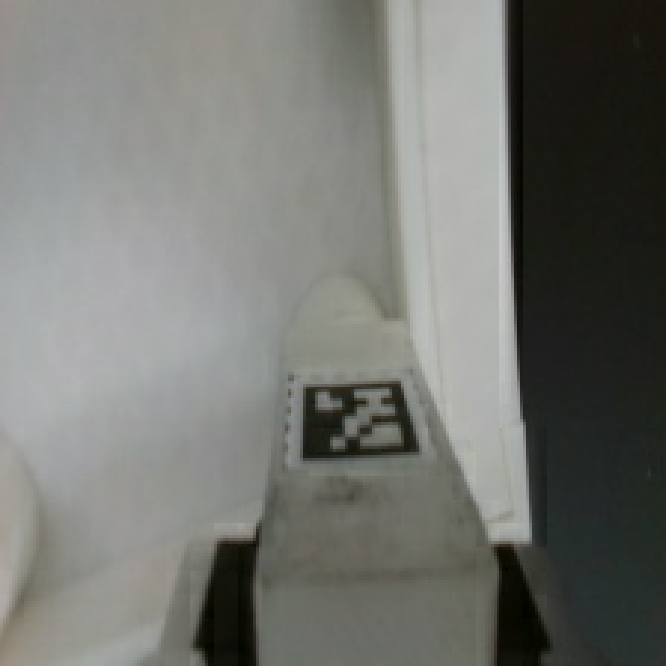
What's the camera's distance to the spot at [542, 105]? 143 millimeters
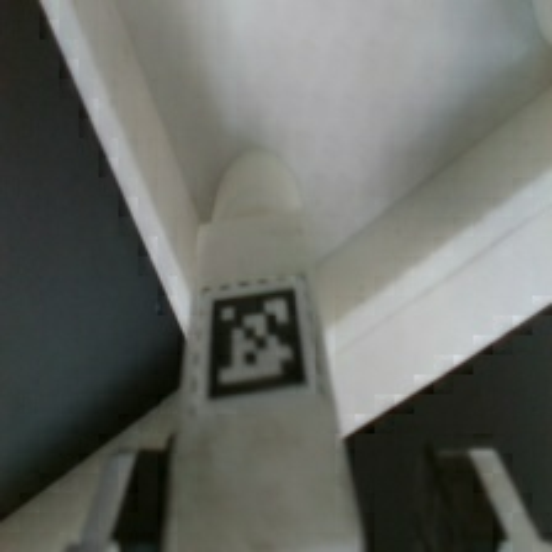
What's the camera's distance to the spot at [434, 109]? 136 millimeters
